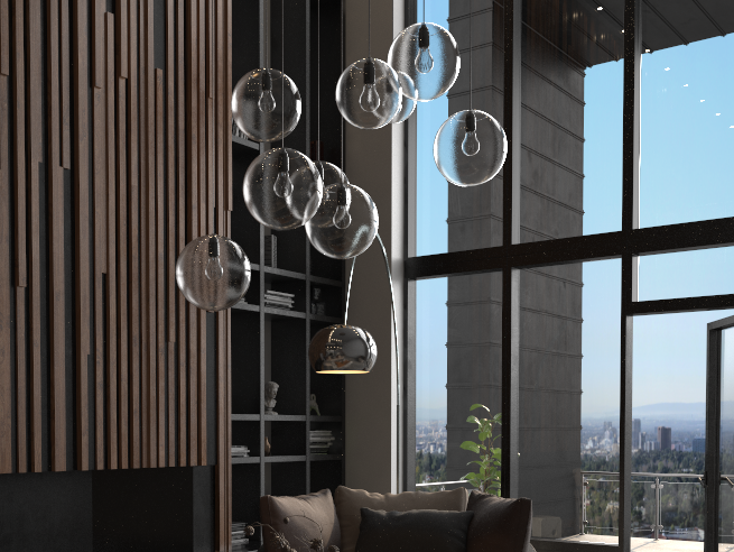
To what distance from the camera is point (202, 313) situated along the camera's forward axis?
607 centimetres

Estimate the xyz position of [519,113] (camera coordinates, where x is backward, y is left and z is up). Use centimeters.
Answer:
(-729, -106, 111)

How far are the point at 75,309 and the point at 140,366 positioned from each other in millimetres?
544

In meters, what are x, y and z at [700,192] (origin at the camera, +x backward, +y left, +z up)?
(-6.47, -2.09, 0.50)

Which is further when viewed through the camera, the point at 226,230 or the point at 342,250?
the point at 226,230

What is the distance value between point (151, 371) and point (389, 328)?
221cm

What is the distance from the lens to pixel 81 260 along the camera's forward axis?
5.33 metres

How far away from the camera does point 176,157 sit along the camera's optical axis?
6.08 metres

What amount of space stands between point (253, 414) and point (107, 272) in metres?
1.62

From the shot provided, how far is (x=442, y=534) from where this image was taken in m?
5.10

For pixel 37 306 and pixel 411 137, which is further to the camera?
pixel 411 137

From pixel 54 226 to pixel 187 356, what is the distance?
46.4 inches

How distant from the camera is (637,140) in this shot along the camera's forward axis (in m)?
6.71

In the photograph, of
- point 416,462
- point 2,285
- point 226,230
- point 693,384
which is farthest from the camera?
point 693,384

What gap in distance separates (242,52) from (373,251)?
5.46 feet

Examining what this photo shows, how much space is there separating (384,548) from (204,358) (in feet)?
5.60

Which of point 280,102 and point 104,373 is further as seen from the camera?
point 104,373

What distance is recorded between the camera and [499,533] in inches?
190

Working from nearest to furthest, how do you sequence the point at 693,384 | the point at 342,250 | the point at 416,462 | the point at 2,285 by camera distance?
the point at 342,250
the point at 2,285
the point at 416,462
the point at 693,384

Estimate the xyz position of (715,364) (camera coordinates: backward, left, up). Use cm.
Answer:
(-686, -239, -61)

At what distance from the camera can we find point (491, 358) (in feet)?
23.4

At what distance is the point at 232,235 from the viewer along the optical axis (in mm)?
7013

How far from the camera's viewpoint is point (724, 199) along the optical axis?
6379 mm
